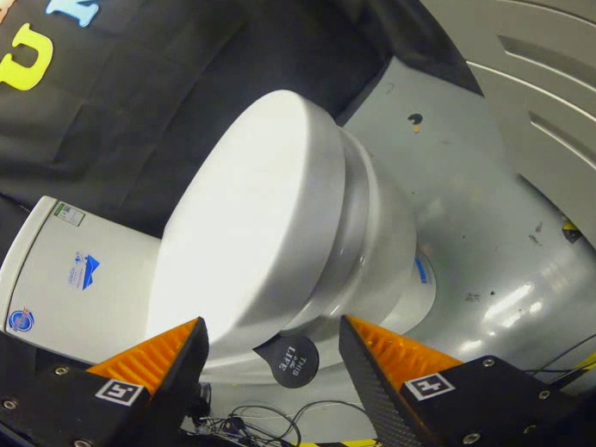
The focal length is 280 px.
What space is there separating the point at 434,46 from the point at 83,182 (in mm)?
1381

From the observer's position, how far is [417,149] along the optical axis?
666 mm

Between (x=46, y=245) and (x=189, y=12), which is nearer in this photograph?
(x=46, y=245)

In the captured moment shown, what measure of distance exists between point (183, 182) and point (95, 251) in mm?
663

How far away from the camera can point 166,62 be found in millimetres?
726

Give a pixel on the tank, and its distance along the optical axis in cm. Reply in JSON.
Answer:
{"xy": [78, 280], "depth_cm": 37.2}

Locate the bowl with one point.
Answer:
(379, 246)

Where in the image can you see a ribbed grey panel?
(560, 83)

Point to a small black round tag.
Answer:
(292, 360)

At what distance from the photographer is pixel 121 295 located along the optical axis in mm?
416

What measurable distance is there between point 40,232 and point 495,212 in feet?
2.846

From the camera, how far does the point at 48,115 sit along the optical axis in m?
0.671

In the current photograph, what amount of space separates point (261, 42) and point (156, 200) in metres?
0.807

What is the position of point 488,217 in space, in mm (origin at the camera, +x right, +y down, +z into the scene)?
(379, -6, 468)

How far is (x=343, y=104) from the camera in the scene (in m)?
0.993

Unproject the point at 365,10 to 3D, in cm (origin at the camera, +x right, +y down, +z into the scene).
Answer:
(27.2, -87.6, 71.9)

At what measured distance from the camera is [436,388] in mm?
68

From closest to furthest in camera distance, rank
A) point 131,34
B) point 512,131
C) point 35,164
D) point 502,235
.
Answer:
1. point 512,131
2. point 502,235
3. point 131,34
4. point 35,164

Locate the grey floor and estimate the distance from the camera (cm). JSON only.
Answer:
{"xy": [474, 227], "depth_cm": 48.2}

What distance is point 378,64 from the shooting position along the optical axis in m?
0.917

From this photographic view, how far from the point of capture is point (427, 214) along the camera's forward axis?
1.889 ft

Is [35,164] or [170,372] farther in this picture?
[35,164]
